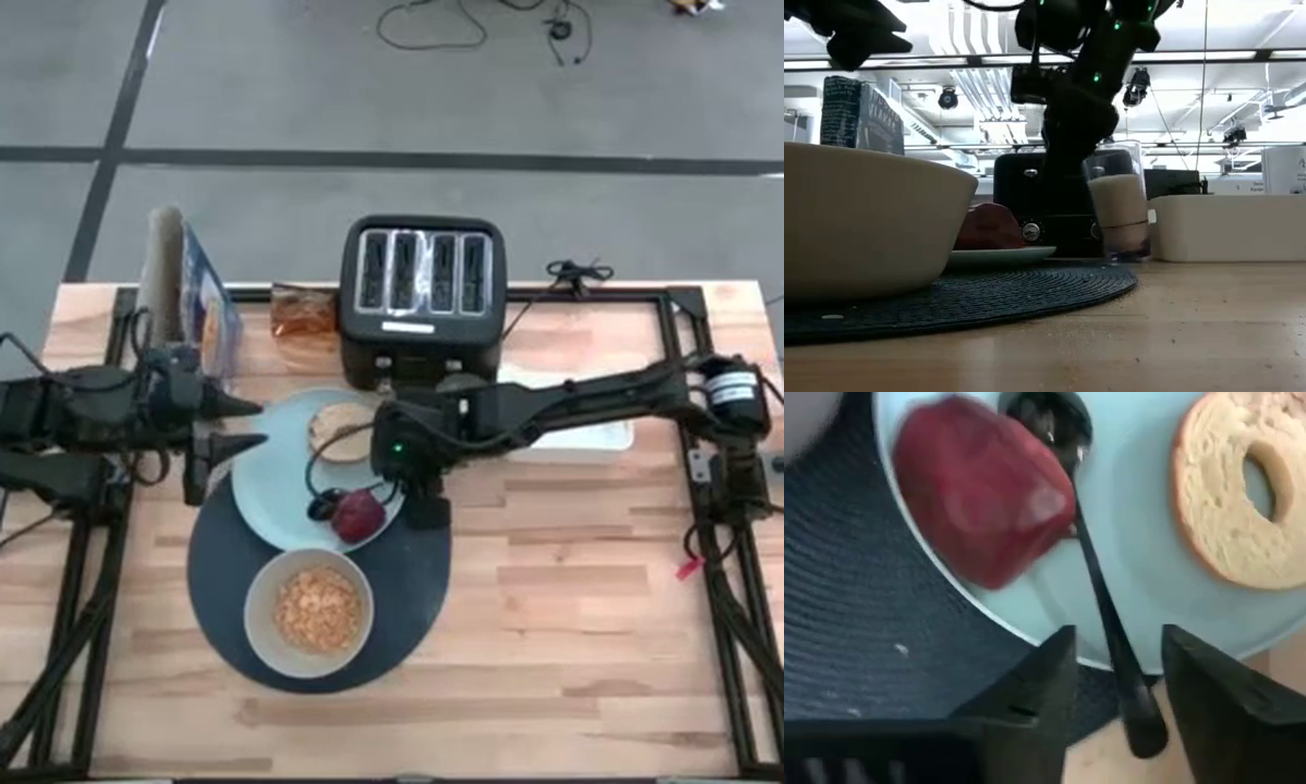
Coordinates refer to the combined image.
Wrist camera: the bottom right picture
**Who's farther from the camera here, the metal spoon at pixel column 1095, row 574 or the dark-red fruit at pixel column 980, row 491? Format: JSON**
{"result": "metal spoon"}

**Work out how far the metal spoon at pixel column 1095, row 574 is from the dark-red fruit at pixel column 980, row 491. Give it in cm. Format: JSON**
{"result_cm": 6.8}

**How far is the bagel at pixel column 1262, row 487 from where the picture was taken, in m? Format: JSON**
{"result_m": 0.187}

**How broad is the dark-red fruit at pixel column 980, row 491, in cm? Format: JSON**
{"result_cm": 6.9}

